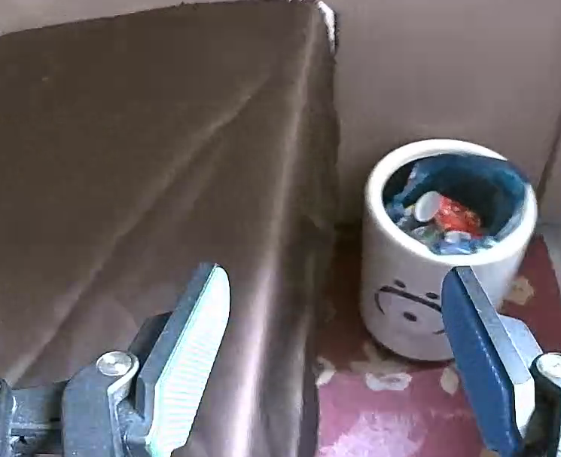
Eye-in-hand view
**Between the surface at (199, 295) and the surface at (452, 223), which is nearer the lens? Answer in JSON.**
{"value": "surface at (199, 295)"}

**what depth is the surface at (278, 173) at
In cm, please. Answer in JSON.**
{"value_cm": 31.2}

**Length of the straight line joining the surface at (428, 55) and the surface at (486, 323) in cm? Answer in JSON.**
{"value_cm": 54.0}

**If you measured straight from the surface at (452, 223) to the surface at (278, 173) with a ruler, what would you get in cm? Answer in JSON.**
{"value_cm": 38.2}

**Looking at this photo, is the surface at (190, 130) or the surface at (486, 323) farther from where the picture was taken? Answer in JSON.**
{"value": "surface at (190, 130)"}

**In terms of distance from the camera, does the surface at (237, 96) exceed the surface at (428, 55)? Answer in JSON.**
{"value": false}

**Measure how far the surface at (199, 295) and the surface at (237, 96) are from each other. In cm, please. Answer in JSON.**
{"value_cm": 29.6}

